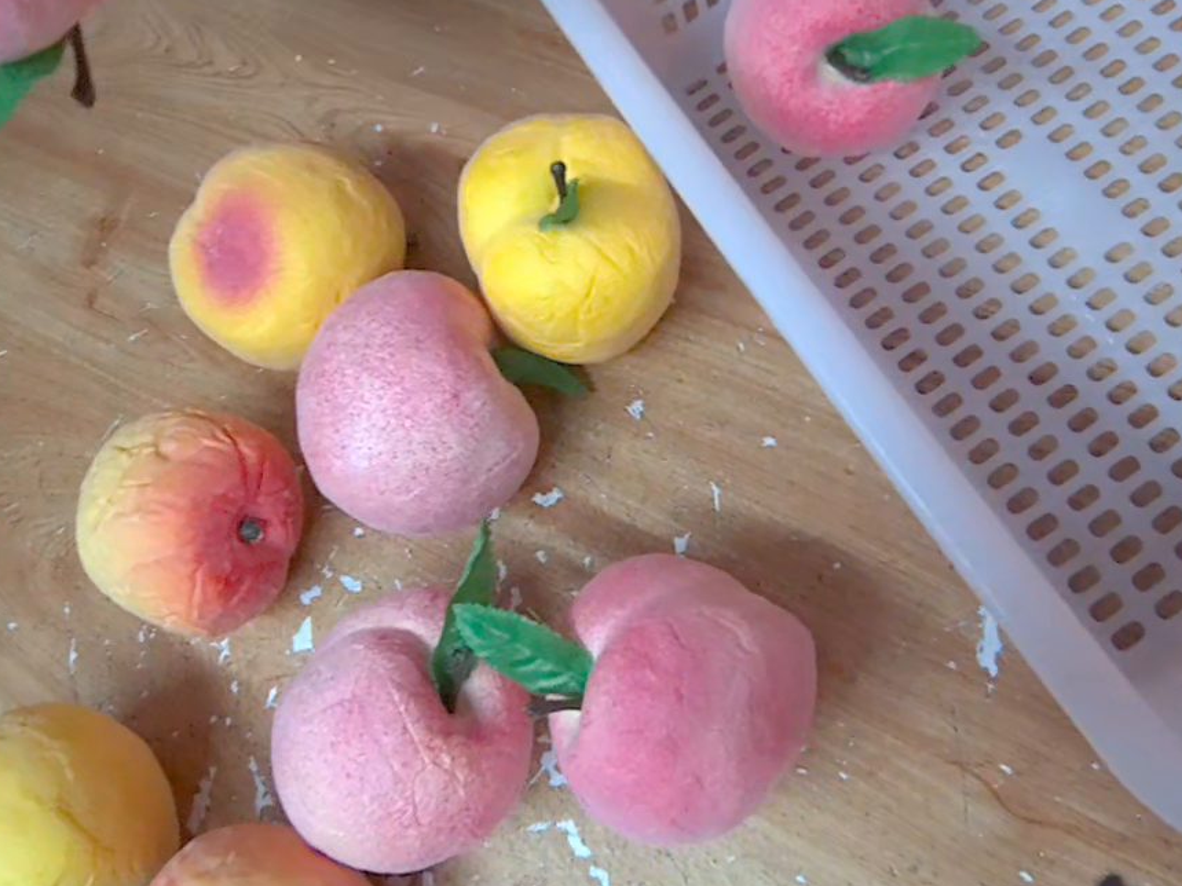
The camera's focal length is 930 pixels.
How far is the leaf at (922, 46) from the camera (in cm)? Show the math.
Real size ≈ 4.7 cm
Edge pixels: (827, 58), (983, 40)
Size in pixels = √((983 - 827)² + (58 - 40)²) = 157 px
Distance = focal length · real size / size in pixels = 930 · 4.7 / 157 = 27.8 cm
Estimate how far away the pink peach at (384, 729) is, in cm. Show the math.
Real size ≈ 6.9 cm
Edge pixels: (319, 646), (478, 847)
Size in pixels = √((478 - 319)² + (847 - 646)²) = 256 px
Distance = focal length · real size / size in pixels = 930 · 6.9 / 256 = 25.1 cm
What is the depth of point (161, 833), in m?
0.29
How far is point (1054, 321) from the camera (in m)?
0.32
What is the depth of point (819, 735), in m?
0.29
